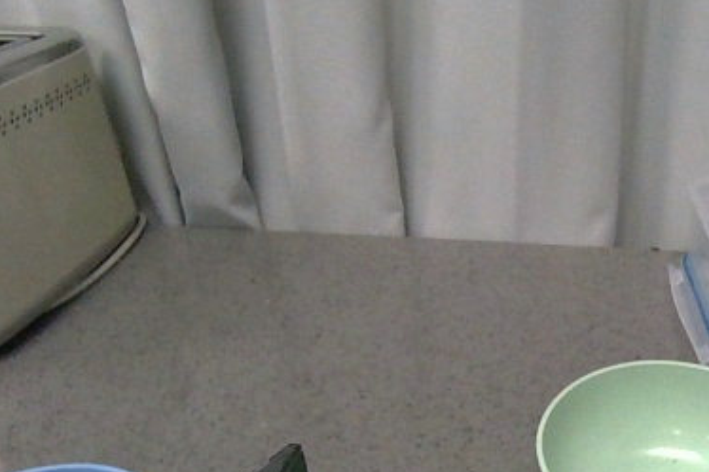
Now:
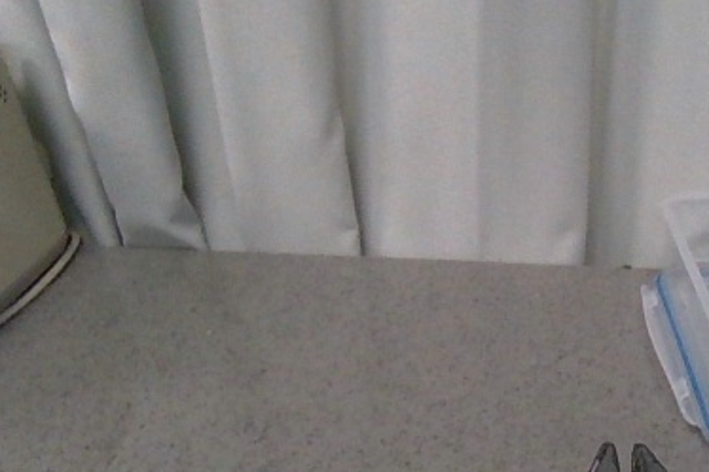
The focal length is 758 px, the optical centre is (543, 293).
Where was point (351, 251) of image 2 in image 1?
[396, 231]
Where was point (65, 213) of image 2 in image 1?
[134, 194]
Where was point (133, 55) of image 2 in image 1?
[203, 47]
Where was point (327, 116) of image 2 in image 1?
[377, 104]
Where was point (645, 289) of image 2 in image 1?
[672, 268]
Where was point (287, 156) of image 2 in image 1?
[340, 141]
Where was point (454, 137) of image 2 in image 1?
[495, 124]
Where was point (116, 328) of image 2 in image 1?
[183, 297]
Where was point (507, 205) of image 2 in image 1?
[543, 189]
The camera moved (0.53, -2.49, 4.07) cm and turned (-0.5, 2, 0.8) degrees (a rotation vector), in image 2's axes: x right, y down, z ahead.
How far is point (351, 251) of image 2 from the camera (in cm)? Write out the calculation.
Same point in image 1: (396, 231)
Lens distortion: small
Corrected for the turn = (396, 231) rotated by (0.5, -2, -0.8) degrees = (367, 226)
Shift in y = 226 − 251 = -25 px
Pixels from centre = 226 − 293 = -67 px
Depth = (focal length × move down − pixels from centre × move ahead) / shift = (758 × (-2.49) − (-67) × 4.07) / (-25) = (-1887.42 − (-272.69)) / (-25) = -1614.73 / (-25) = 64.6 cm
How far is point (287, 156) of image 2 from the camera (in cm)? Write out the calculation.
Same point in image 1: (340, 141)
Lens distortion: small
Corrected for the turn = (340, 141) rotated by (0.5, -2, -0.8) degrees = (309, 136)
Shift in x = 309 − 287 = 22 px
Pixels from centre = 309 − 543 = -234 px
Depth = (focal length × move right − pixels from centre × move ahead) / shift = (758 × 0.53 − (-234) × 4.07) / 22 = (401.74 − (-952.38)) / 22 = 1354.12 / 22 = 61.6 cm
